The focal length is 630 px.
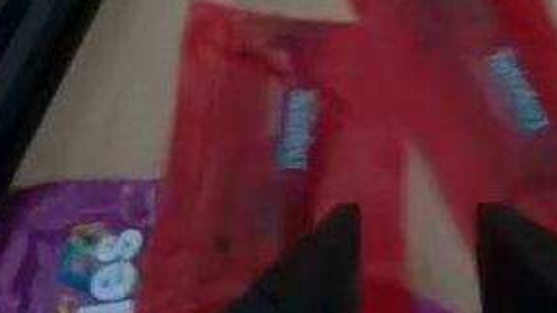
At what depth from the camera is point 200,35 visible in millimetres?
184

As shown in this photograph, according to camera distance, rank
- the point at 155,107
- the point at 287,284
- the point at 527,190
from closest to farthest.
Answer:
the point at 287,284 < the point at 527,190 < the point at 155,107

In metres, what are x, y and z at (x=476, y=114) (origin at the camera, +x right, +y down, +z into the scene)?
(0.055, -0.011, 0.168)

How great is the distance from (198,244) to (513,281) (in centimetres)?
9.2

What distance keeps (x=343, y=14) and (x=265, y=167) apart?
0.05 metres

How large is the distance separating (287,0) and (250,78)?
29 mm

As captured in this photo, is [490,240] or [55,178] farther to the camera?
[55,178]

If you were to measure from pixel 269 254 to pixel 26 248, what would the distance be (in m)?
0.06

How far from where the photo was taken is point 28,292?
6.52 inches

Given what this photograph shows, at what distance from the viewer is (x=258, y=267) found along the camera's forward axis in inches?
6.15

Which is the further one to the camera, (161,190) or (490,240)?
(161,190)

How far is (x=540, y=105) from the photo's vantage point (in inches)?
6.55

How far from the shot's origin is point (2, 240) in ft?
0.57

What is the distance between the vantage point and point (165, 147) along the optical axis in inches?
7.06

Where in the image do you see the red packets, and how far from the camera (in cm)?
[368, 138], 17.0 cm

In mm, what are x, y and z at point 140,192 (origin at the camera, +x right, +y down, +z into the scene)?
(-36, 9, 170)

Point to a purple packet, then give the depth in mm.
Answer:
(70,267), 164 mm

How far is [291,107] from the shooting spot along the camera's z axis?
17.2cm

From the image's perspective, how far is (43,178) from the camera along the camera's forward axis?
0.596 ft
